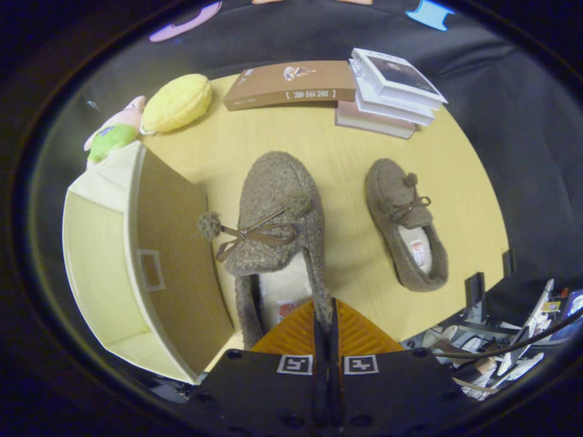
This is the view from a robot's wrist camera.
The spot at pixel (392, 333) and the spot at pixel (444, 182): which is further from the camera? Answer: spot at pixel (444, 182)
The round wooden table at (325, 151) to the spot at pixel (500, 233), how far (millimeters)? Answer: 481
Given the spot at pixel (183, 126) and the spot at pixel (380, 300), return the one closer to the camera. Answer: spot at pixel (380, 300)
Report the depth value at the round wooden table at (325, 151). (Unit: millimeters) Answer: 336
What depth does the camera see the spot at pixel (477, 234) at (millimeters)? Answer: 285
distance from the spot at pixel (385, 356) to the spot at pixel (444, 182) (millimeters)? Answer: 411
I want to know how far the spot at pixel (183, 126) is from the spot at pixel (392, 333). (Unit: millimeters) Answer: 645
